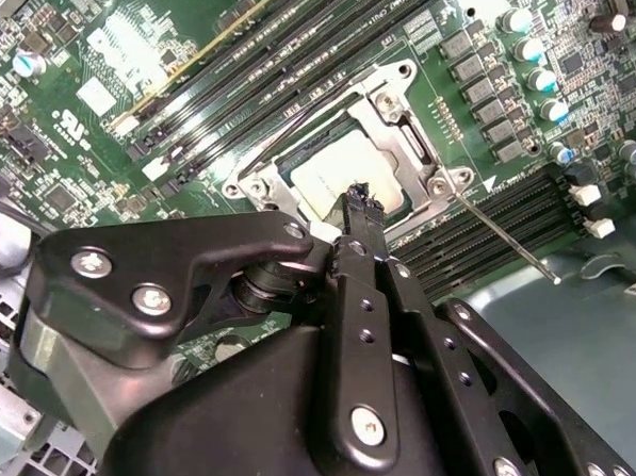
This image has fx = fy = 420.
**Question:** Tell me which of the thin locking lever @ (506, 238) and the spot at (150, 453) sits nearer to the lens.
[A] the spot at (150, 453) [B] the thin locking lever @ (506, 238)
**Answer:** [A]

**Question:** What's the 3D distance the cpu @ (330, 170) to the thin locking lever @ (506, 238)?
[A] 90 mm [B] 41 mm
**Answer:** [A]

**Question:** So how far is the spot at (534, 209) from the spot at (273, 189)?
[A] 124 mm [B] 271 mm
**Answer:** [A]

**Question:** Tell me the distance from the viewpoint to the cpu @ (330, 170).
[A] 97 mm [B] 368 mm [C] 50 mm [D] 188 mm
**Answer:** [D]

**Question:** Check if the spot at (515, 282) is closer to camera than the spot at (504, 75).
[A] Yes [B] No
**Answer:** [B]

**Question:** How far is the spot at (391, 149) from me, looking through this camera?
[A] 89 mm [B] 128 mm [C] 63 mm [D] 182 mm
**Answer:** [D]

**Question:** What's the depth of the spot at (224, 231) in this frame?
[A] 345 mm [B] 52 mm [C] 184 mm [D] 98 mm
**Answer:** [D]

